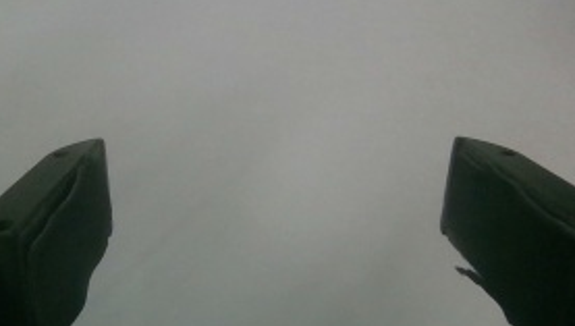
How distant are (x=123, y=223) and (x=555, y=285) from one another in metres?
0.132

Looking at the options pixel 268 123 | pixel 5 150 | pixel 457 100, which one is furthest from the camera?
pixel 457 100

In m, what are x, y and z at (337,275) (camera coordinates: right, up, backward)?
(0.018, -0.042, -0.177)

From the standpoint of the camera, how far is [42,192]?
71mm

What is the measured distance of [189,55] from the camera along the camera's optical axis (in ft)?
0.617

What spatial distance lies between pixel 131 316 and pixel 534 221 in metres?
0.127

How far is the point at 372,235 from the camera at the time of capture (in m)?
0.186

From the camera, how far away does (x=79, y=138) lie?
166 mm

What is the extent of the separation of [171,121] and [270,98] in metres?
0.044

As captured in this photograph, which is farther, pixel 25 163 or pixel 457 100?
pixel 457 100

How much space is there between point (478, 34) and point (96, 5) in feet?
0.599

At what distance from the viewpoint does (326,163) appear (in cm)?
19.0

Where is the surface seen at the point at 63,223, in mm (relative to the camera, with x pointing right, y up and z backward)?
(-38, -10, -72)

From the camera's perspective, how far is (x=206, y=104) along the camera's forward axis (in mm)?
184

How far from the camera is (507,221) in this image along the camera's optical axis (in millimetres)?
85

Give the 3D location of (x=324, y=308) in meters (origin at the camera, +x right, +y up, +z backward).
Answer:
(0.013, -0.053, -0.172)

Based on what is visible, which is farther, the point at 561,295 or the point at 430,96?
the point at 430,96

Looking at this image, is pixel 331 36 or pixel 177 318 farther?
pixel 331 36

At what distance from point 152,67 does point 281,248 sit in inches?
3.56

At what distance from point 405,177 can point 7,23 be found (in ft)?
0.585

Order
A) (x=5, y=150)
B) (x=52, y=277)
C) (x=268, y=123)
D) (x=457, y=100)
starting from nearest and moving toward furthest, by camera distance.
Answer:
(x=52, y=277) → (x=5, y=150) → (x=268, y=123) → (x=457, y=100)

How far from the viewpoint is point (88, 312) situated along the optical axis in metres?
0.150

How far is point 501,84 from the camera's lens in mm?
225
